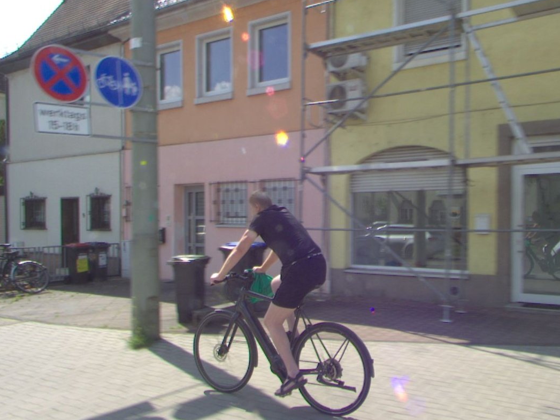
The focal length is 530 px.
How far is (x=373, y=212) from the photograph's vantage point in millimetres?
11570

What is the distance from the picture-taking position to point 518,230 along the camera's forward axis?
8.16 meters

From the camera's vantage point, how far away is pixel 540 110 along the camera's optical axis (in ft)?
25.6

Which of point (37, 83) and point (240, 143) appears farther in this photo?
point (240, 143)

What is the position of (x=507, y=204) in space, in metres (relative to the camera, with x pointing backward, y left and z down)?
(-8.10, -3.64, -0.09)

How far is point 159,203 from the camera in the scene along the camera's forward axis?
22.7 ft

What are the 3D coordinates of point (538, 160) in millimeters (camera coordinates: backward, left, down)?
(-6752, -3475, -642)

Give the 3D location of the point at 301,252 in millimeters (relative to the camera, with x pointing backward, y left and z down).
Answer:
(-4060, -172, 313)

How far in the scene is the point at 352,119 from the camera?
31.8ft

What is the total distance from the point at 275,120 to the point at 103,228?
6.31m

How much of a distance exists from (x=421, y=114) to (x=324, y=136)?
2014 mm

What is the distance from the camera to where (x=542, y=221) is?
1171cm

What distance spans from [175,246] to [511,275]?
7.88m

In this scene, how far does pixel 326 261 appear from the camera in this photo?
3.91 metres

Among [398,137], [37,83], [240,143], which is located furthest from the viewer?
[240,143]

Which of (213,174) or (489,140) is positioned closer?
(489,140)

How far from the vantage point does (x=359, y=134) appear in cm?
980

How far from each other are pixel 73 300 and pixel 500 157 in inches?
314

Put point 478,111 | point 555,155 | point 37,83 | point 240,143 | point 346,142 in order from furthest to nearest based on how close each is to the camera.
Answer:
point 240,143, point 346,142, point 478,111, point 555,155, point 37,83

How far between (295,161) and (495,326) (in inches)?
206

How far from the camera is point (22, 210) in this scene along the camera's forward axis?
17.1 m

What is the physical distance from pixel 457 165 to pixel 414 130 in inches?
75.4

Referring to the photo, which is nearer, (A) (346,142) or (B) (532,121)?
(B) (532,121)
